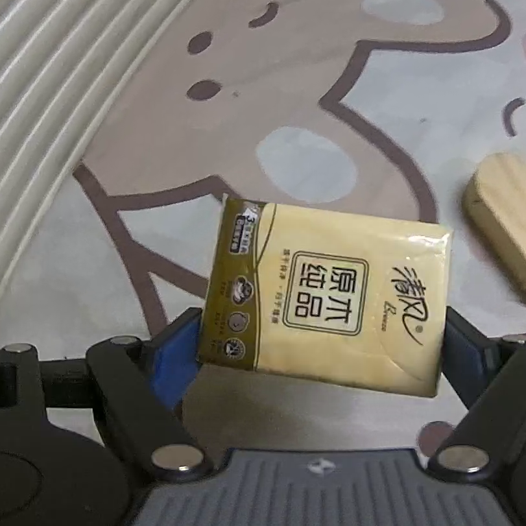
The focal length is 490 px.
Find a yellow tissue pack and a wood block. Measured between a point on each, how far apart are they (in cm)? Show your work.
Yellow tissue pack: at (312, 294), depth ≈ 13.5 cm
Wood block: at (510, 203), depth ≈ 26.0 cm
Difference across the image ≈ 11.2 cm
Depth difference = 26.0 - 13.5 = 12.5 cm
Distance = √(difference across the image² + depth difference²) = √(11.2² + 12.5²) = 16.8 cm
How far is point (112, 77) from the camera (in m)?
0.322
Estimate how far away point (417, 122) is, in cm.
30.9
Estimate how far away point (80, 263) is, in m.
0.265
